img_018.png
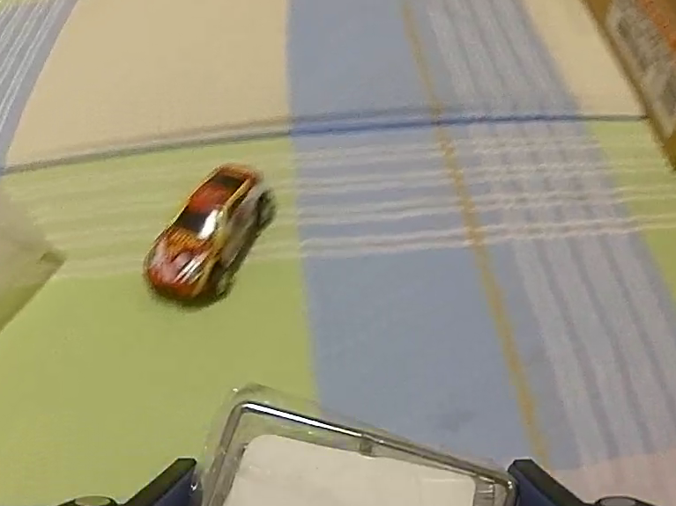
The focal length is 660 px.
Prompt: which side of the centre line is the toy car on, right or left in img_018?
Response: Left.

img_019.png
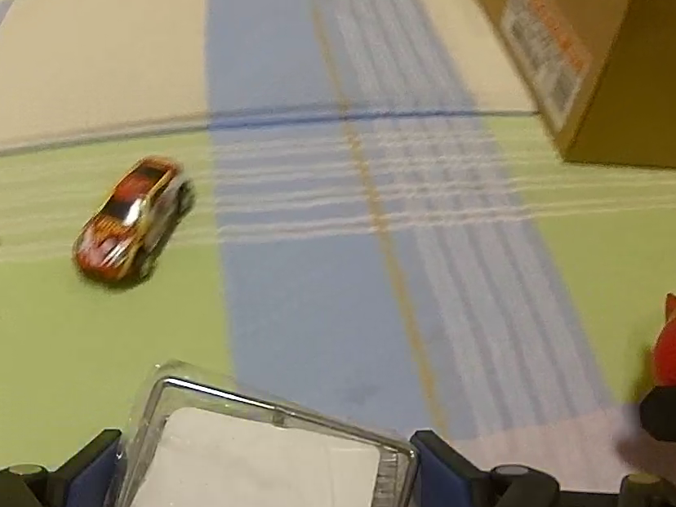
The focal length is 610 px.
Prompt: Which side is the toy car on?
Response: Left.

